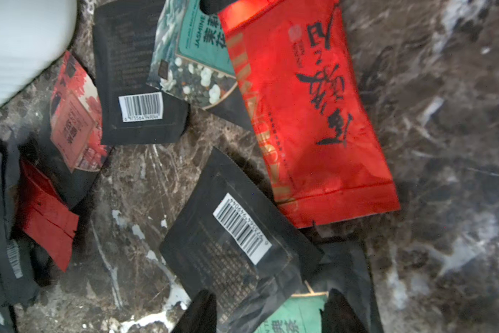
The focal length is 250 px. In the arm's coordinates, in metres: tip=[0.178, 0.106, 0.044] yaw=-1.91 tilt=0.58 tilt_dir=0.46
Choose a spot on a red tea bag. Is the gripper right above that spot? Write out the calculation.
Red tea bag: at (324, 158)
Where the gripper would land: (292, 263)
Offset right in the picture ≈ 0.016 m
Offset up in the picture ≈ 0.048 m
Picture right, in the arm's axes = (cos(yaw), sin(yaw)) = (cos(-1.91), sin(-1.91)) = (-0.333, -0.943)
Picture up, in the arm's axes = (-sin(yaw), cos(yaw)) = (0.943, -0.333)
Move = offset right × picture right + offset up × picture up = 0.016 × (-0.333, -0.943) + 0.048 × (0.943, -0.333) = (0.040, -0.031) m
Goal = tip + move = (0.178, 0.106) + (0.040, -0.031) = (0.218, 0.075) m
Distance to move = √(0.040² + (-0.031)²) = 0.051 m
Lined up (within 0.02 m)? 0.051 ≥ 0.02, so no
